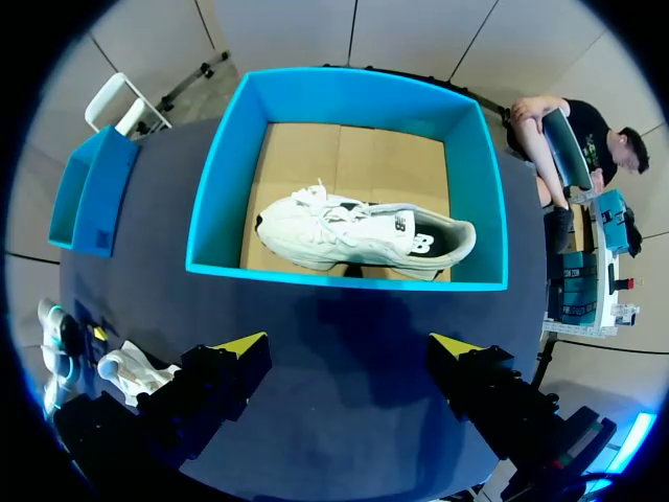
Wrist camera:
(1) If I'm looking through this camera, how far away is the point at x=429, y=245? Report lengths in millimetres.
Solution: About 301 millimetres
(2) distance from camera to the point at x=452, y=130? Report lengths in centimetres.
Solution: About 33.4 centimetres
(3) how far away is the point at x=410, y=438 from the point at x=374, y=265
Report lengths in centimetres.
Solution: About 36.7 centimetres
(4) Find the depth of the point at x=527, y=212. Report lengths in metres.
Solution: About 0.392 metres
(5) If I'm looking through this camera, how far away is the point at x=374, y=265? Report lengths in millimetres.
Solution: About 286 millimetres
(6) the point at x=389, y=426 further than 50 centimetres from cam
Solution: No
